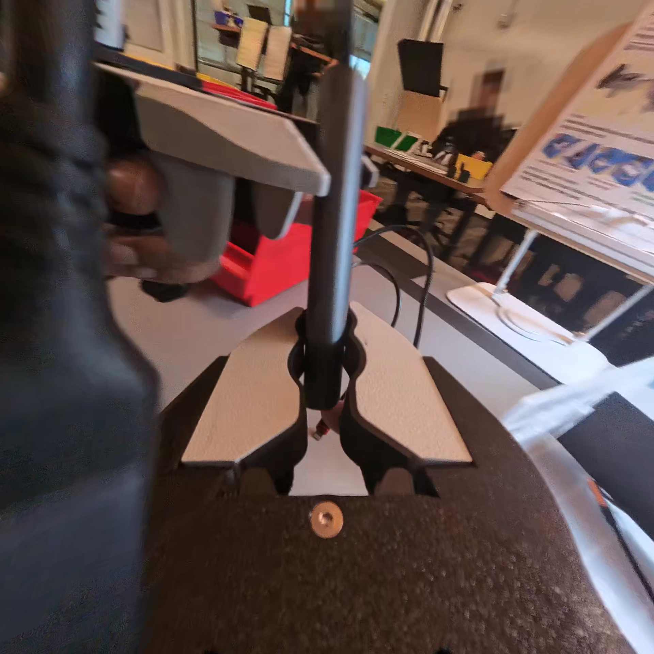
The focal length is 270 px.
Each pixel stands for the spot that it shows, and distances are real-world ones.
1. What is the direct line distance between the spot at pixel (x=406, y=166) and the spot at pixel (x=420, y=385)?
About 76.5 in
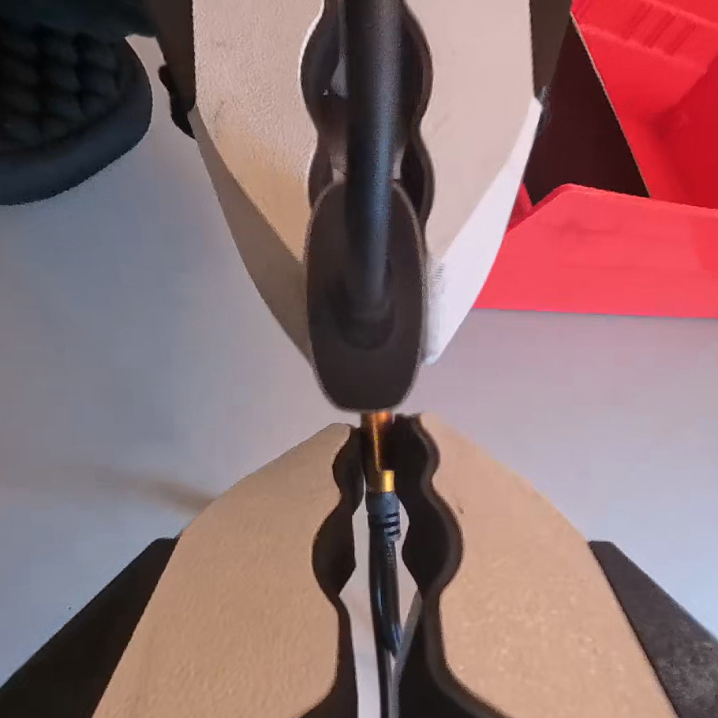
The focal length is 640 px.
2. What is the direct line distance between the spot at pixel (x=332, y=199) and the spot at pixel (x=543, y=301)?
About 11.6 in
